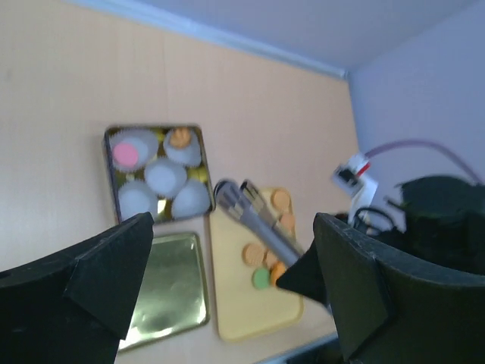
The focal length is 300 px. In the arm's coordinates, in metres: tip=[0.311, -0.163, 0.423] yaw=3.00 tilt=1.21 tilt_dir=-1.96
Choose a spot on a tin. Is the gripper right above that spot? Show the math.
Tin: at (156, 174)
Going straight down, the gripper lands at: (107, 248)
Gap right in the image ≈ 0.064 m
Gap up in the image ≈ 0.129 m
Image right, in the arm's axes = (cos(yaw), sin(yaw)) = (cos(3.00), sin(3.00)) = (-0.990, 0.141)
Image up, in the arm's axes = (-sin(yaw), cos(yaw)) = (-0.141, -0.990)
Move = gap right × image right + gap up × image up = 0.064 × (-0.990, 0.141) + 0.129 × (-0.141, -0.990) = (-0.082, -0.119) m
Goal = tip + move = (0.311, -0.163) + (-0.082, -0.119) = (0.229, -0.282) m
Distance to move = √((-0.082)² + (-0.119)²) = 0.145 m
Lined up (within 0.02 m)? 0.145 ≥ 0.02, so no
